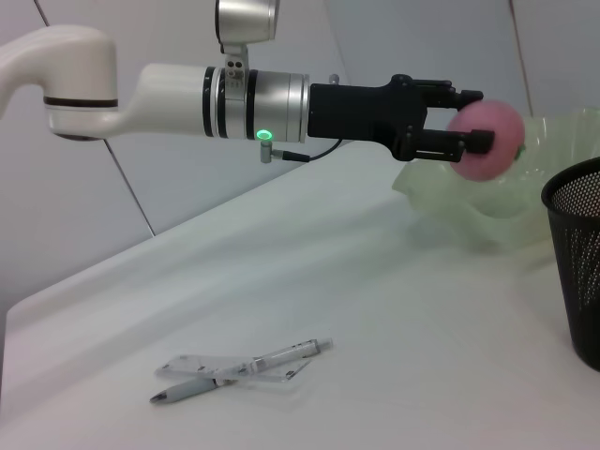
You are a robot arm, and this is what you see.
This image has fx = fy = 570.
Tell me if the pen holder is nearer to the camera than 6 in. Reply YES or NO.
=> NO
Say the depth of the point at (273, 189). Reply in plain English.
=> Roughly 34.7 in from the viewpoint.
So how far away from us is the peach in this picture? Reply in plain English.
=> Approximately 16.8 in.
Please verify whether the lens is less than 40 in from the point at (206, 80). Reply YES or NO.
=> YES
